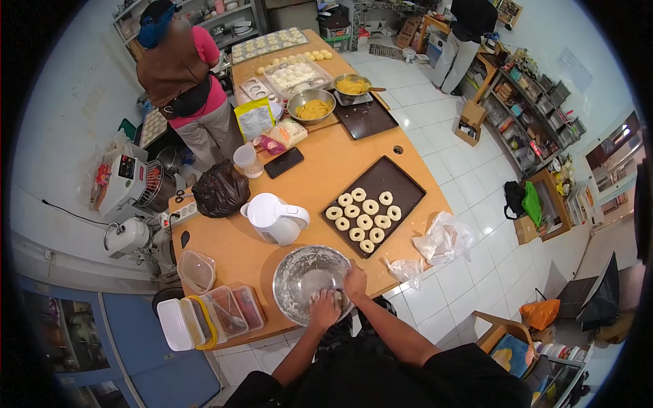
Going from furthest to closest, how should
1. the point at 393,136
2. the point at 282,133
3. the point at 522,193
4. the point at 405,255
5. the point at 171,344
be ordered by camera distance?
the point at 522,193 → the point at 393,136 → the point at 282,133 → the point at 405,255 → the point at 171,344

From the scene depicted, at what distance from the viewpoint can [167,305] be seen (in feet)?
1.362

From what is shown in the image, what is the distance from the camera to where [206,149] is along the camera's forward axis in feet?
4.200

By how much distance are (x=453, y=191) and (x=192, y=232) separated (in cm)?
185.2

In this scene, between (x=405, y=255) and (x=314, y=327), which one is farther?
(x=405, y=255)

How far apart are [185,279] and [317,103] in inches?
38.60

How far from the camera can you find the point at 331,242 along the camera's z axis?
2.463ft

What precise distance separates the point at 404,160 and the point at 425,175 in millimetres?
113

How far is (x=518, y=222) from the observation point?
54.16 inches

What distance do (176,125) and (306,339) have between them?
4.000 feet

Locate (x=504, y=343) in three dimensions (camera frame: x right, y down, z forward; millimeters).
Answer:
(1090, 825, 757)

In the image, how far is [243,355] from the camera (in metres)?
1.201

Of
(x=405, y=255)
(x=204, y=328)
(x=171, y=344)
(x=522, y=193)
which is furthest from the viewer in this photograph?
(x=522, y=193)

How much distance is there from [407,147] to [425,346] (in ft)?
2.603

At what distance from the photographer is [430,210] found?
776 mm

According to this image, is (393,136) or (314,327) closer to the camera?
(314,327)

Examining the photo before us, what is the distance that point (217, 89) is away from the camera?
0.887 m

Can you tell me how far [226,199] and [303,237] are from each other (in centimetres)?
33.3

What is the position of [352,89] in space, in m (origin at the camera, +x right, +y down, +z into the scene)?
(0.107, -0.590, 0.885)

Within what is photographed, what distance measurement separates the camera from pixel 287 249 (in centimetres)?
78.0

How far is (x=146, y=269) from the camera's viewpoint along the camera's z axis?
1271 mm

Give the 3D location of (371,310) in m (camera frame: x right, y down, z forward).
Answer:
(0.111, 0.266, 0.514)

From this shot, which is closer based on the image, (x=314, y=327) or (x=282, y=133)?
(x=314, y=327)
